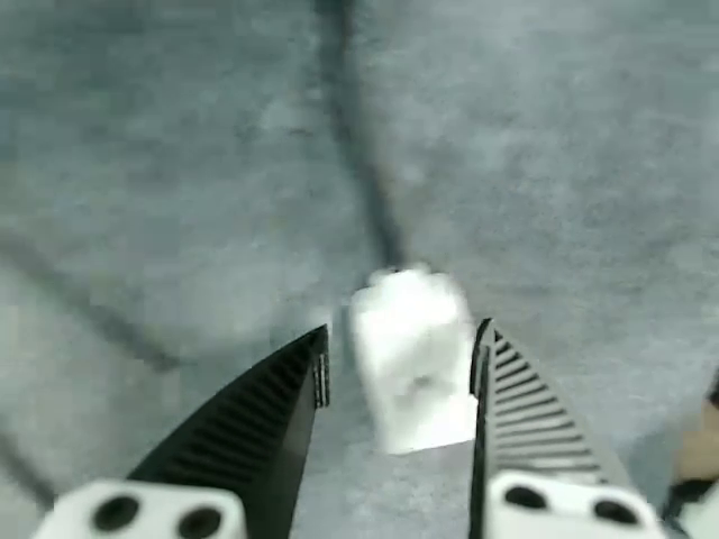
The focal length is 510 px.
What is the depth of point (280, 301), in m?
0.149
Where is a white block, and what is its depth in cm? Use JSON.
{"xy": [410, 364], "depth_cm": 13.7}
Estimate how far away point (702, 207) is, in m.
0.135
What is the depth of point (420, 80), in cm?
12.2
